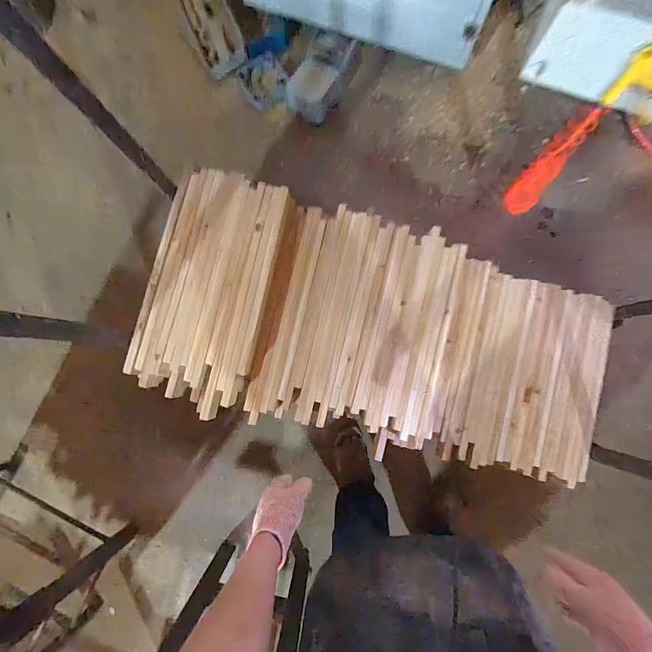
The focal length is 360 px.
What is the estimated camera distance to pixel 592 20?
572mm

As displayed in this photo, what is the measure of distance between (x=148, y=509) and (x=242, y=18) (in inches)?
68.00

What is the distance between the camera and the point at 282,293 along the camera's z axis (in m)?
0.915

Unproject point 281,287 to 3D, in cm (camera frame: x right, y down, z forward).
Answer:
(-11.2, -9.9, 91.5)

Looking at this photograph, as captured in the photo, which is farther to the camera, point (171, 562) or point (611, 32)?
point (171, 562)

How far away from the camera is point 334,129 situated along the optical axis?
1.341 meters

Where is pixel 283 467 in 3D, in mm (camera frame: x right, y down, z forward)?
(-140, 464, 1188)

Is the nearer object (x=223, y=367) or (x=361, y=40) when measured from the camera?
(x=223, y=367)

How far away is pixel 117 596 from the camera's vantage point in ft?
3.809

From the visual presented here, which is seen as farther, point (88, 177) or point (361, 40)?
point (88, 177)

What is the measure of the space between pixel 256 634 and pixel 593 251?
146.1 centimetres

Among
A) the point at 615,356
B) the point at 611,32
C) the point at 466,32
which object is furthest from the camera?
the point at 615,356

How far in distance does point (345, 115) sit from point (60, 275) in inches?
45.47

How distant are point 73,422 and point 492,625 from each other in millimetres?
1282

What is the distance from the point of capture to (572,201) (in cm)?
127.3

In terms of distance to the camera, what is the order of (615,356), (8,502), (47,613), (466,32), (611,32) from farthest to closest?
(615,356) > (8,502) > (466,32) > (47,613) > (611,32)

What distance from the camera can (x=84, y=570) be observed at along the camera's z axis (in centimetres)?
95.3

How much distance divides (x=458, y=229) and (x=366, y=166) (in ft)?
1.329

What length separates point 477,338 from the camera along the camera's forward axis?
954mm

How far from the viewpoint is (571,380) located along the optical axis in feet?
3.087

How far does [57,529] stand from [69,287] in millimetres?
772

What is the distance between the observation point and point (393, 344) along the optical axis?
0.901 m

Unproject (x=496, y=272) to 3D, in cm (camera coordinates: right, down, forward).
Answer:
(45.9, -14.2, 97.2)
